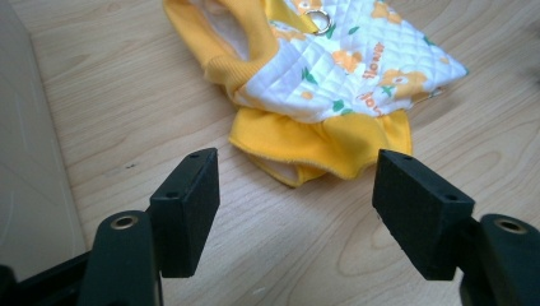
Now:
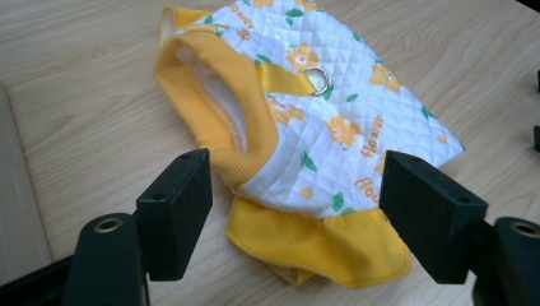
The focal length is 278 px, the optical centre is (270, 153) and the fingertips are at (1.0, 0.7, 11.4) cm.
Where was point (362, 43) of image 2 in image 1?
out of view
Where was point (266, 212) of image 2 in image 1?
[268, 117]
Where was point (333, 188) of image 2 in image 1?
[333, 96]
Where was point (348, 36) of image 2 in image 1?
out of view
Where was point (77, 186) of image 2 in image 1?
[90, 109]
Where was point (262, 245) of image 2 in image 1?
[263, 144]
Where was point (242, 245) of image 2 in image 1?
[243, 146]
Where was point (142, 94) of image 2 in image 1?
[153, 39]
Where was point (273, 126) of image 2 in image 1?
[274, 39]
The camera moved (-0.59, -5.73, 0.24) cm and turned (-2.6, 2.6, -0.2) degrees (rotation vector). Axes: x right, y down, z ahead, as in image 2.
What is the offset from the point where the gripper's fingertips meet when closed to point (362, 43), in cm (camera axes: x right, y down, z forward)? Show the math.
Match in image 1: out of view, so can't triangulate
Estimated depth ≈ 20.8 cm
Right of the camera = (x − centre x) × depth / focal length = (362 − 270) × 20.8 / 278 = 6.9 cm
Down from the camera = (y − centre y) × depth / focal length = (43 − 153) × 20.8 / 278 = -8.2 cm
Offset = (right, down, depth) − fingertips = (6.9, -8.2, 20.8) − (1.0, 0.7, 11.4) = (5.9, -8.9, 9.4) cm
Would closing now pinch that exact spot? no
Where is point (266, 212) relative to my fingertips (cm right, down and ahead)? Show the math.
Match in image 1: (268, 117)
Lens distortion: small
Without the rotation = (268, 117) rotated by (2.6, -2.6, 0.2) degrees = (255, 104)
Shift in y = 104 − 212 = -108 px
Pixels from centre = 104 − 153 = -49 px
Depth = (focal length × move down − pixels from centre × move ahead) / shift = (278 × (-5.73) − (-49) × 0.24) / (-108) = (-1592.94 − (-11.76)) / (-108) = -1581.18 / (-108) = 14.6 cm
Right of the camera = (x − centre x) × depth / focal length = (266 − 270) × 14.6 / 278 = -0.2 cm
Down from the camera = (y − centre y) × depth / focal length = (212 − 153) × 14.6 / 278 = 3.1 cm
Offset = (right, down, depth) − fingertips = (-0.2, 3.1, 14.6) − (1.0, 0.7, 11.4) = (-1.2, 2.4, 3.2) cm
Would closing now pinch that exact spot? no
